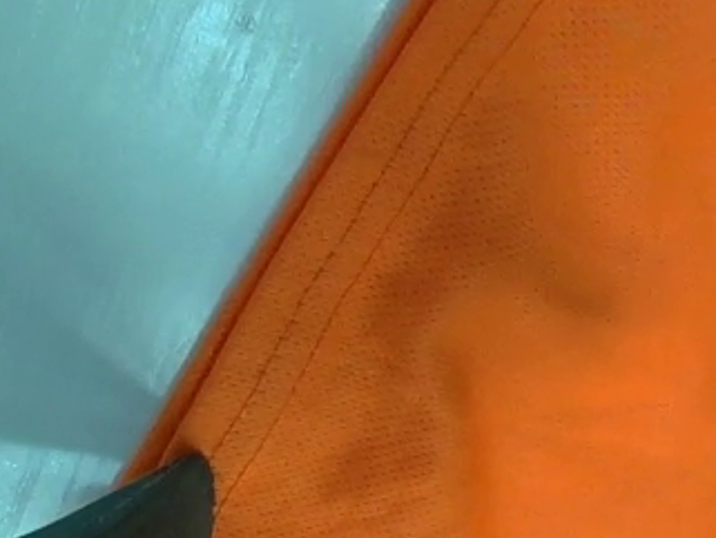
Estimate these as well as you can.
1. distance from camera to the point at (554, 85)?
[A] 14.3 cm
[B] 107.6 cm
[C] 54.9 cm
[D] 28.0 cm
A
2. Please identify which of the point at (705, 92) and the point at (45, 106) is nearest the camera.
[A] the point at (45, 106)
[B] the point at (705, 92)
A
3. depth of the point at (34, 356)
[A] 21.7 cm
[B] 8.4 cm
[C] 5.2 cm
[D] 13.5 cm
D
4. Which is nearest the camera out of the point at (43, 380) and the point at (451, 527)?
[A] the point at (43, 380)
[B] the point at (451, 527)
A
5. How far from the camera would you say the point at (59, 358) is?
[A] 13.6 cm
[B] 45.6 cm
[C] 24.9 cm
[D] 7.4 cm
A
